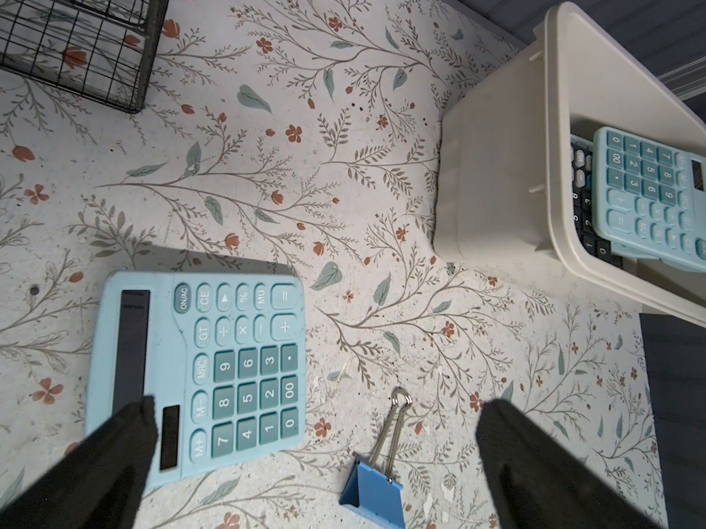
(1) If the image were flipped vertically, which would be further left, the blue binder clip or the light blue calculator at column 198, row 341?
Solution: The light blue calculator
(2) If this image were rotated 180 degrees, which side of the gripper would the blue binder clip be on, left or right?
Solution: Left
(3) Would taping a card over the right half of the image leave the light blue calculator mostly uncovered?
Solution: Yes
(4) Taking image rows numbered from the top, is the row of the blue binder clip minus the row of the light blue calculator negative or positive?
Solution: Positive
